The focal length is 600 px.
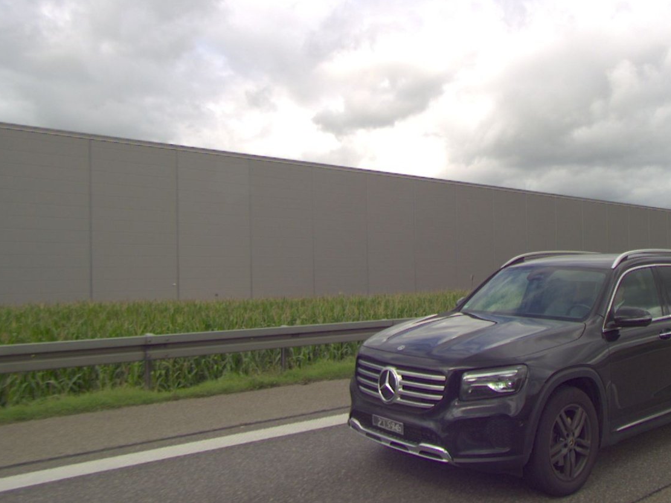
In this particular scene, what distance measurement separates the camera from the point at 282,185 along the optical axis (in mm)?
63928

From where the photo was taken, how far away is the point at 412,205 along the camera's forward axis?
242 ft

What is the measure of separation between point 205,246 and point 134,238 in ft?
21.1

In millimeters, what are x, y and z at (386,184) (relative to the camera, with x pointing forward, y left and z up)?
(71969, -6296, 7735)

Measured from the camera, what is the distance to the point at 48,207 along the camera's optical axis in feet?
171

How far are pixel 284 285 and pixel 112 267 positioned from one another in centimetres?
1684

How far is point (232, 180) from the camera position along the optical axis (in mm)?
60949

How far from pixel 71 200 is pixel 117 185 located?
3.86 meters

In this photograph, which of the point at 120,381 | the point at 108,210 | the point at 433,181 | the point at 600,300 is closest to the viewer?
the point at 600,300

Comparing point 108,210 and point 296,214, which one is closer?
point 108,210

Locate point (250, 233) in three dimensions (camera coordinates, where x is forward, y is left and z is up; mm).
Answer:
(61771, 8329, 1674)

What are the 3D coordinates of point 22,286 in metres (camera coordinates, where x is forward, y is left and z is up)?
(50.72, 24.70, -2.74)

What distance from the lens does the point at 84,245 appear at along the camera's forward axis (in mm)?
53374

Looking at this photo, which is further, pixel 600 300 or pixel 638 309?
pixel 600 300

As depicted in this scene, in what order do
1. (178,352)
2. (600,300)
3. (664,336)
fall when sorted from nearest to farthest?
(664,336), (600,300), (178,352)

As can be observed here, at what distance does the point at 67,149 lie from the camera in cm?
5300

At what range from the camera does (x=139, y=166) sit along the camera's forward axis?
5608 cm

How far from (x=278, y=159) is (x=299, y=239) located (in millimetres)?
8306

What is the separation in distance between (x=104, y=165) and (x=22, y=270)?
10.6 meters

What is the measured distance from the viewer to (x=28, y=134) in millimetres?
51504

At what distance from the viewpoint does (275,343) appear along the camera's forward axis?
28.6 feet

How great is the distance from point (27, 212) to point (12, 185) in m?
2.32

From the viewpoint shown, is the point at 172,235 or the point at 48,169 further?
the point at 172,235
